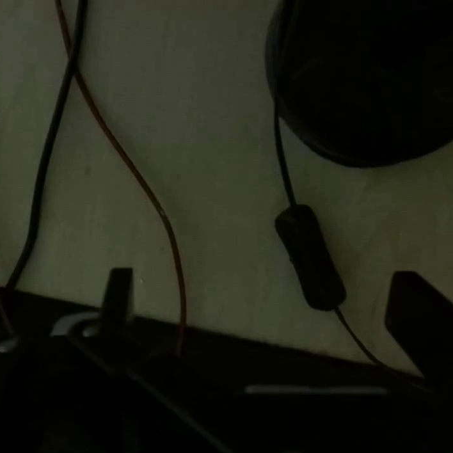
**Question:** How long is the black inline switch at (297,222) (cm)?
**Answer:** 6 centimetres.

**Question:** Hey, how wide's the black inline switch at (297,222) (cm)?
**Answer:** 2 centimetres.

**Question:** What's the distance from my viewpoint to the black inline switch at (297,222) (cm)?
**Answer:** 25 centimetres.

